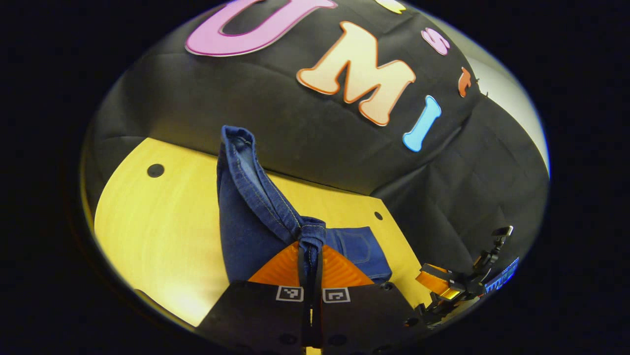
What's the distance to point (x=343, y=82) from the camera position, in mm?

309 mm

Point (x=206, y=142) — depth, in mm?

346 mm

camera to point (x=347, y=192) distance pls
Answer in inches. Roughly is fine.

27 in

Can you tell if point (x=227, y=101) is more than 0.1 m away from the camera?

yes

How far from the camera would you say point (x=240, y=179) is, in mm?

123 mm

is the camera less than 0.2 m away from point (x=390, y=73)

no

